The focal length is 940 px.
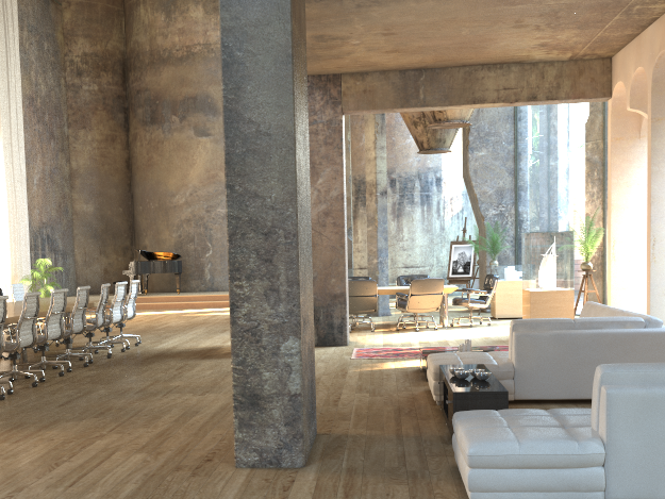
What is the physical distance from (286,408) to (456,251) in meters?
17.4

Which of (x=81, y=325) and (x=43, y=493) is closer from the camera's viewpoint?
(x=43, y=493)

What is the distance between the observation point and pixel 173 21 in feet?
89.4

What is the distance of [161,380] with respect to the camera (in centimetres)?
1015

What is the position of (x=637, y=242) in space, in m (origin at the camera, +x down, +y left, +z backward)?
(-0.08, -4.19, -13.34)

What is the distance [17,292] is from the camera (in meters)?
14.4

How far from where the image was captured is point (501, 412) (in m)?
5.61

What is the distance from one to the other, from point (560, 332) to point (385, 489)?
10.9 feet

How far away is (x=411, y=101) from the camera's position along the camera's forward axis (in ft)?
44.1

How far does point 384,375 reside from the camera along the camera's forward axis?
33.4 ft

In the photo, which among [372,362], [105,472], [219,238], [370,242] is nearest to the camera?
[105,472]

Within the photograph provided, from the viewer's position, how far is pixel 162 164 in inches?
1081

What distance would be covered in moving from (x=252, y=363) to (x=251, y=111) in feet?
5.11

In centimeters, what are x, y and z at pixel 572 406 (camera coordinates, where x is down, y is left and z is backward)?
(132, -200, -789)

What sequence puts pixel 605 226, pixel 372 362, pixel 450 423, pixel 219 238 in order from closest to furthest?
pixel 450 423 → pixel 372 362 → pixel 605 226 → pixel 219 238

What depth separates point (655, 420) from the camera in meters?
4.76

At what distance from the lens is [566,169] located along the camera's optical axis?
93.9 feet

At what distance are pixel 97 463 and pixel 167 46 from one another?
895 inches

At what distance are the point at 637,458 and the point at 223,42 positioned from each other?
3.37 m

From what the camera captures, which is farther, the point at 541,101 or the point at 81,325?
the point at 541,101

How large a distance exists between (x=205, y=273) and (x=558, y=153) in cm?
1106

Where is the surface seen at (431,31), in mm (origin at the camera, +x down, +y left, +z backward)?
(-2493, -1122, -11210)

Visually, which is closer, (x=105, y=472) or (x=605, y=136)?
(x=105, y=472)
